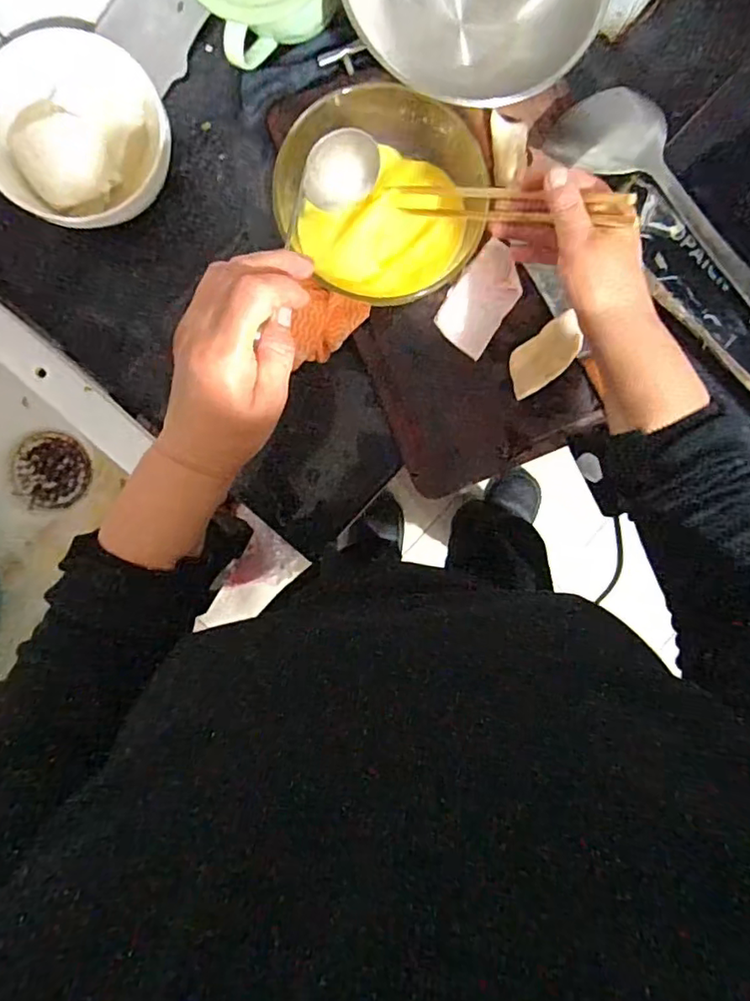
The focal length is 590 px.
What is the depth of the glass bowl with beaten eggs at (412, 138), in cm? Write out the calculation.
Opposite edges: (380, 78), (380, 306)
Physical size ≈ 19.5 cm
Size in pixels = 306 − 78 = 228 px
Depth = focal length × physical size ÷ size in pixels = 590 × 19.5 ÷ 228 = 50.5 cm
